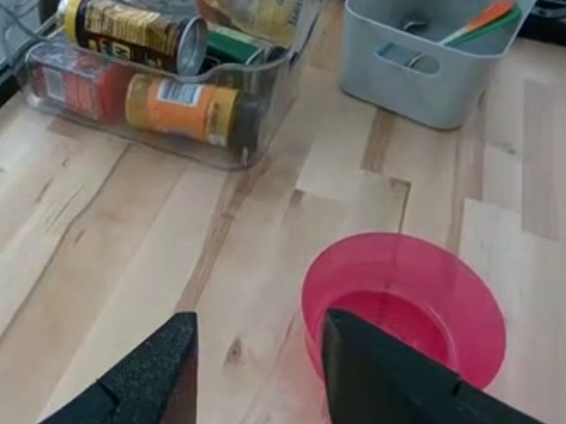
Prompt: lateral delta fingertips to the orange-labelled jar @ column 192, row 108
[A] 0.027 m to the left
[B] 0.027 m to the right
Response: [A] 0.027 m to the left

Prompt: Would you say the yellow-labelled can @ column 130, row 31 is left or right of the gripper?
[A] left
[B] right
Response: [A] left

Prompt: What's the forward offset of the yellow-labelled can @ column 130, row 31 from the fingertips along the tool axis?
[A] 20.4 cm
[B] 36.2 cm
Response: [B] 36.2 cm

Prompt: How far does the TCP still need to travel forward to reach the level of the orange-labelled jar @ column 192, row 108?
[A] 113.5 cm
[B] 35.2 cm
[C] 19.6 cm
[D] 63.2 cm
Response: [B] 35.2 cm

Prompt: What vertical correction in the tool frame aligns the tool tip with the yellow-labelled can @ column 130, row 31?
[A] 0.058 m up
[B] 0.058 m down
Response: [A] 0.058 m up

